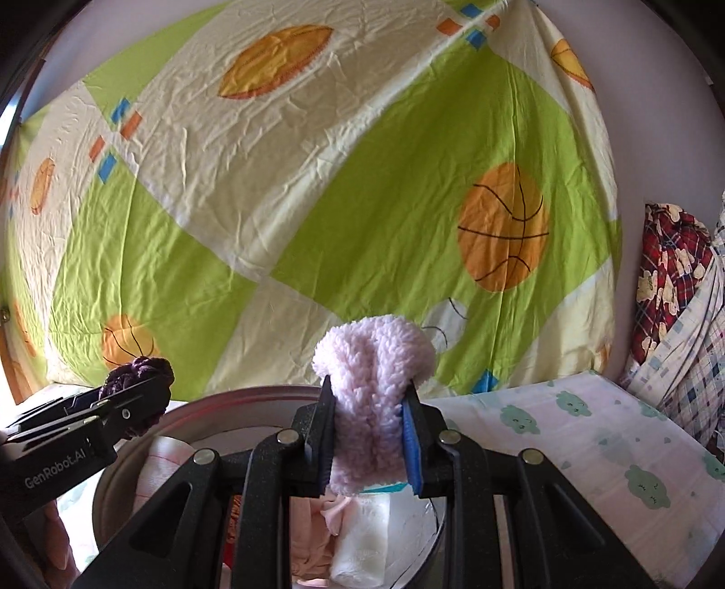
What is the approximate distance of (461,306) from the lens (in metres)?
0.33

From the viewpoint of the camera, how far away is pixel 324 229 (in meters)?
0.30

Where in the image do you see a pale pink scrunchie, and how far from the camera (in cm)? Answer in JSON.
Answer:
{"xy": [374, 407], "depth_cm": 10.4}

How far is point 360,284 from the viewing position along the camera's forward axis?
0.33 m

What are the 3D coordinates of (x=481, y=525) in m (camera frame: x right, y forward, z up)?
(0.025, 0.043, -0.046)

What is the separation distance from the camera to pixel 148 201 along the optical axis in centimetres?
25.7

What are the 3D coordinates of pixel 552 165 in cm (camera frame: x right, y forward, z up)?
(25.6, 27.8, 20.2)

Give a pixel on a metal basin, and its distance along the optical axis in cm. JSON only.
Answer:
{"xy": [253, 398], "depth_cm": 28.1}

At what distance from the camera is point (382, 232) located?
12.35 inches

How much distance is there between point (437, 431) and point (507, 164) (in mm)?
338

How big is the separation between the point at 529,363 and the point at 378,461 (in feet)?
1.12

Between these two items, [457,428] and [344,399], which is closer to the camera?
[344,399]

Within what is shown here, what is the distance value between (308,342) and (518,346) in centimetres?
28.2

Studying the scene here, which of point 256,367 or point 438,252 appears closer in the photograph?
point 438,252

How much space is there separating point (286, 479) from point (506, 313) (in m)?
0.34

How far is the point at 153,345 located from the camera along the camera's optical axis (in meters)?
0.31

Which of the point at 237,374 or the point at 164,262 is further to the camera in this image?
the point at 237,374

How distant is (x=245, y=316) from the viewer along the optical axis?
32.4 centimetres

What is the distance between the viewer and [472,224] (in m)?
0.31
